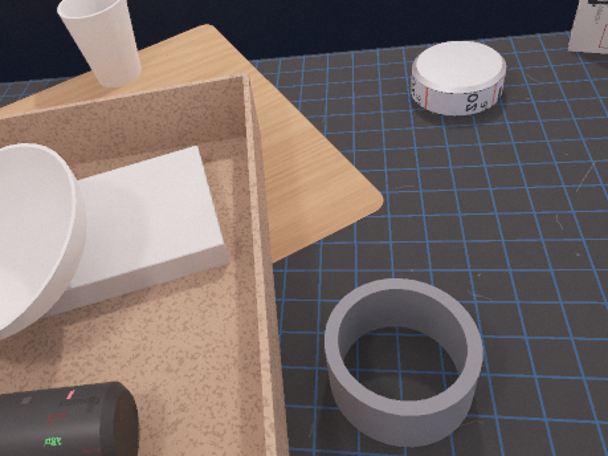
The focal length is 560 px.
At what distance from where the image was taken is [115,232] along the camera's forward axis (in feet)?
1.510

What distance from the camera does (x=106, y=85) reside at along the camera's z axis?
2.154 ft

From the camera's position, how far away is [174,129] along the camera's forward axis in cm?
54.7

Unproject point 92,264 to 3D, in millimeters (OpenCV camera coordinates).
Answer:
(-175, 30, 440)

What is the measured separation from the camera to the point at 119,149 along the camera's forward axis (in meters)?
0.557

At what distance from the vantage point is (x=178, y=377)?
1.310 ft

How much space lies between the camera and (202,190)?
1.586 feet

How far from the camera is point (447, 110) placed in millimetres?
548

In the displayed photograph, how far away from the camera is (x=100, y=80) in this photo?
654mm

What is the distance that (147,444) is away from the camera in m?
0.369
